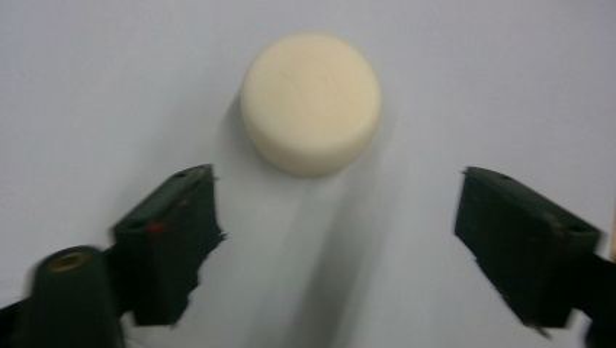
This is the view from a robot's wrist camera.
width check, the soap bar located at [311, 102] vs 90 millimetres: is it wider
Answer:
No.
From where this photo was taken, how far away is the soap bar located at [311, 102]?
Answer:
Approx. 13.5 centimetres.
